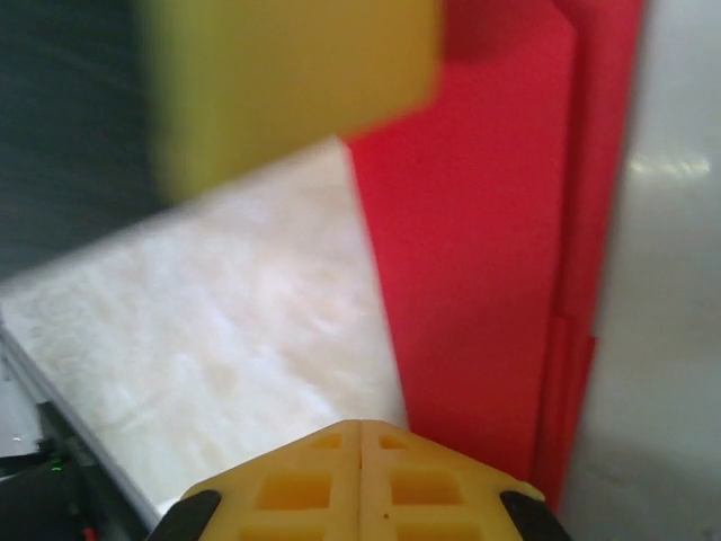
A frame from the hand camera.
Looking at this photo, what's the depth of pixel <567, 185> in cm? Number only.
6.4
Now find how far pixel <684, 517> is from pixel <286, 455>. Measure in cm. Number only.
5.9
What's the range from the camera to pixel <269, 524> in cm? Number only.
5.7
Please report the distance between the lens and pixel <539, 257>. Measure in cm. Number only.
6.8
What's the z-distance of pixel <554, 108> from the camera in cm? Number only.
6.2
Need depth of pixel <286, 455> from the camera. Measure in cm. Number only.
7.4
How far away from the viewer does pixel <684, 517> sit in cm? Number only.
6.2
